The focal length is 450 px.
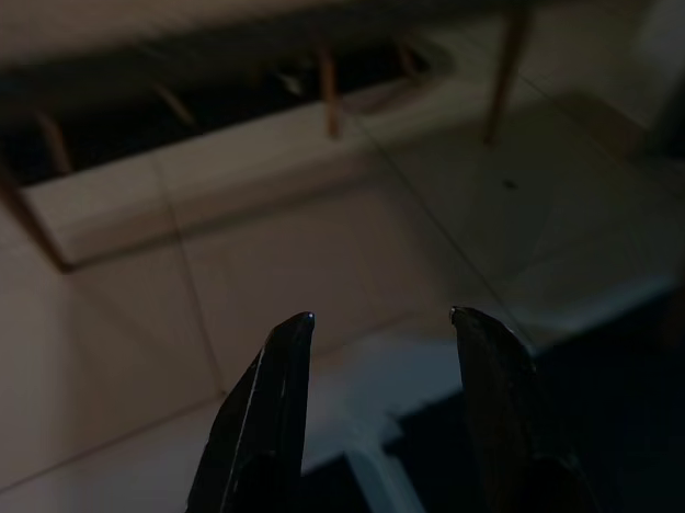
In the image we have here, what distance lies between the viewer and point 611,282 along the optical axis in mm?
804

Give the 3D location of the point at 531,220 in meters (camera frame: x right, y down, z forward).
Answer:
(0.386, -0.072, 0.887)

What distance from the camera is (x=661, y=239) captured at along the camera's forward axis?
849mm

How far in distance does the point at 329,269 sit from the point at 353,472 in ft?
1.220

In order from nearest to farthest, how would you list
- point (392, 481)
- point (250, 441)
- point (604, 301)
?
point (250, 441) < point (392, 481) < point (604, 301)

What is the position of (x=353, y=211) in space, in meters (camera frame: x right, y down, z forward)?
(0.022, -0.094, 0.910)

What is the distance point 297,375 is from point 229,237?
832 mm

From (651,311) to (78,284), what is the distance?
107.1 cm

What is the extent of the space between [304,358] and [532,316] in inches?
30.02

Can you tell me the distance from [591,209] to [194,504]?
100.3 centimetres

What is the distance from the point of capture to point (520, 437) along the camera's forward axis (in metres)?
0.070

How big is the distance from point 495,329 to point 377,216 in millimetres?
812

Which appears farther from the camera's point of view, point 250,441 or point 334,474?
point 334,474

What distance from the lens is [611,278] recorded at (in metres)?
0.807

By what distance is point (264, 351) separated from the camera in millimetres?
89

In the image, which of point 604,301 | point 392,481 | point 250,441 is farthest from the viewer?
point 604,301

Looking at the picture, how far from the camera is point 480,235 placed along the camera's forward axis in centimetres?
86.9

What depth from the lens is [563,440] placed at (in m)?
0.068

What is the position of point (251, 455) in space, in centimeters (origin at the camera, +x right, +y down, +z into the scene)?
(-1.4, 3.1, 6.7)

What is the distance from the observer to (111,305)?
0.813 meters

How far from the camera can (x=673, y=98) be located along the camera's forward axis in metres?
0.968

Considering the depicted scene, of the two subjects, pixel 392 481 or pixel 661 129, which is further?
pixel 661 129

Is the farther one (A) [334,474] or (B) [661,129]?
(B) [661,129]
